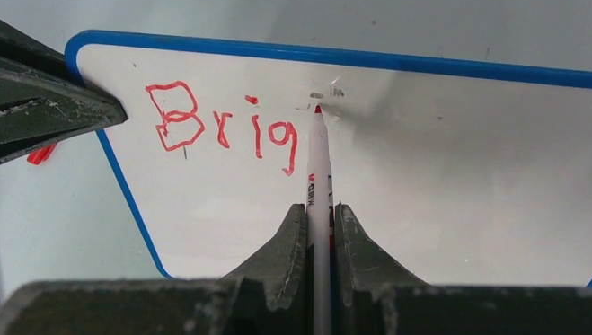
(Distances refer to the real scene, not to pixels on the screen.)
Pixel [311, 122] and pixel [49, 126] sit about 13.3 cm from each other.
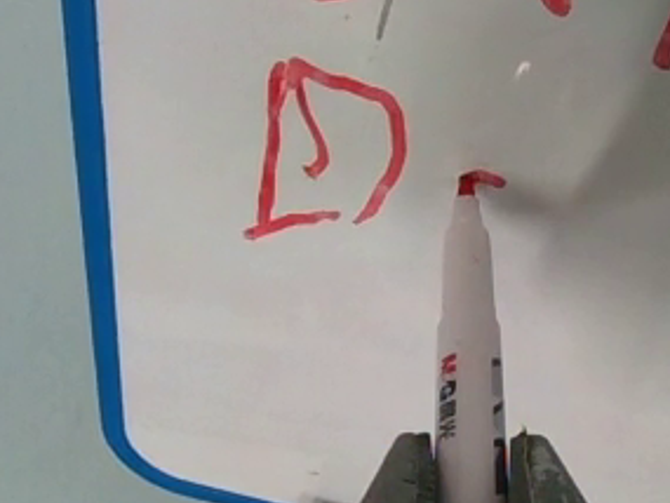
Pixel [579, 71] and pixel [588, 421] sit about 8.2 cm from each other.
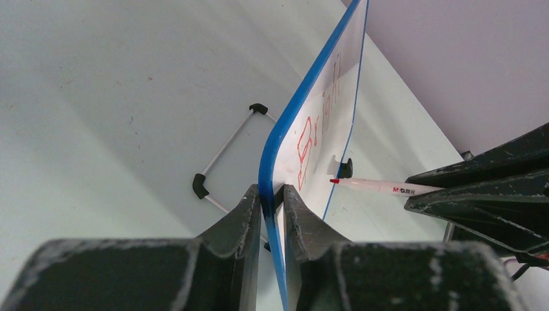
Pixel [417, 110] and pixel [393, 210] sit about 33.5 cm from each other.
